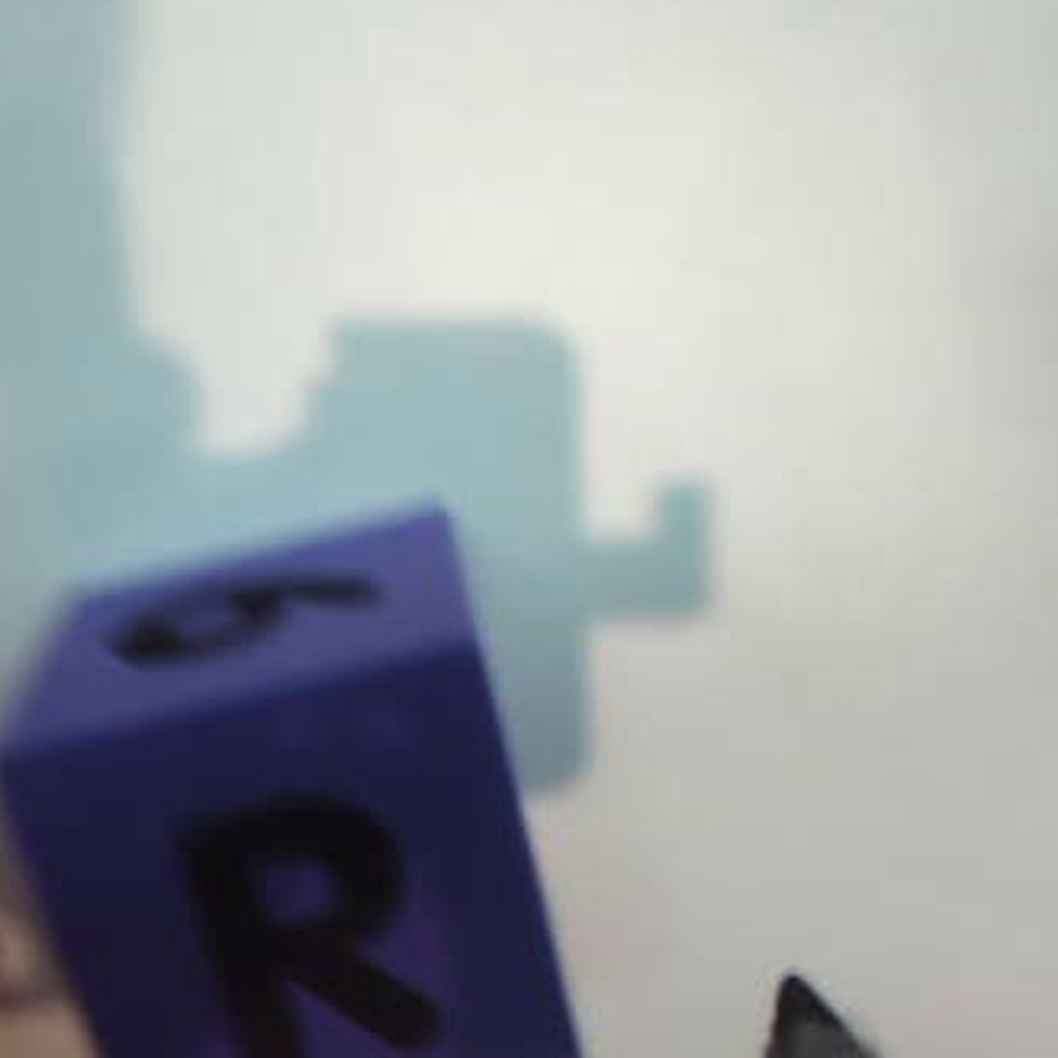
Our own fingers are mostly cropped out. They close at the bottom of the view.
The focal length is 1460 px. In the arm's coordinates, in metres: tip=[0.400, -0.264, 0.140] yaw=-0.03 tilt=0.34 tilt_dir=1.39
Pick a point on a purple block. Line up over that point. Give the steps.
Purple block: at (252, 760)
Going straight down, the gripper lands at: (328, 738)
Gap right in the picture ~ -0.008 m
Gap up in the picture ~ -0.002 m
Picture right, in the arm's axes = (cos(yaw), sin(yaw)) = (cos(-0.03), sin(-0.03)) = (1.000, -0.030)
Picture up, in the arm's axes = (-sin(yaw), cos(yaw)) = (0.030, 1.000)
Move = gap right * picture right + gap up * picture up = -0.008 * (1.000, -0.030) + (-0.002) * (0.030, 1.000) = (-0.008, -0.002) m
Goal = tip + move = (0.400, -0.264) + (-0.008, -0.002) = (0.392, -0.266) m
Length of the move = sqrt((-0.008)**2 + (-0.002)**2) = 0.008 m
Lined up before moving (within 0.02 m)? 0.008 < 0.02, so yes
